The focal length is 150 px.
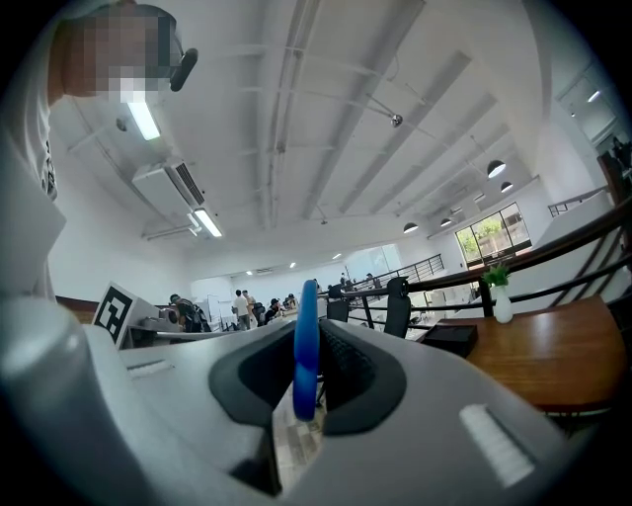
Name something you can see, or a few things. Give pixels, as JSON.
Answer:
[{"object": "scissors", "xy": [304, 341]}]

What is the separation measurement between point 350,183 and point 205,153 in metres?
3.590

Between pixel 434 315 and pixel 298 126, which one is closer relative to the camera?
pixel 298 126

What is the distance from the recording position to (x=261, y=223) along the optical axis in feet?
15.176

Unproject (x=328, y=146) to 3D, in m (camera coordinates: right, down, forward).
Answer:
(0.312, -1.992, 2.612)

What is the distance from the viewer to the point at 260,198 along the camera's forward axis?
3474 millimetres

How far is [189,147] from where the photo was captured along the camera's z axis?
164.4cm

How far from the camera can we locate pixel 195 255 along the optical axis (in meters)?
4.056

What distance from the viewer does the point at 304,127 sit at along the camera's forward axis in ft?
6.982

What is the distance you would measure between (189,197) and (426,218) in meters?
8.957

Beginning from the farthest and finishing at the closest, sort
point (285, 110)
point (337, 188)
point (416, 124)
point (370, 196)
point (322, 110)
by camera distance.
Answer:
point (370, 196) > point (337, 188) > point (416, 124) > point (322, 110) > point (285, 110)

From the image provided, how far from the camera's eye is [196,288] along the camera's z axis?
4119 mm

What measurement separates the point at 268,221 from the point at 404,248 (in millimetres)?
5823

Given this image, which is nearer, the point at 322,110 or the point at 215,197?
the point at 322,110

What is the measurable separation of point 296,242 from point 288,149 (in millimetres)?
3073

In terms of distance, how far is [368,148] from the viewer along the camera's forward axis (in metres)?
2.929

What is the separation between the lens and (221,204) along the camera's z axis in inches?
124.49

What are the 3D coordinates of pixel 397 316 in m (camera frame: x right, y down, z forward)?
(0.672, 0.545, 1.031)
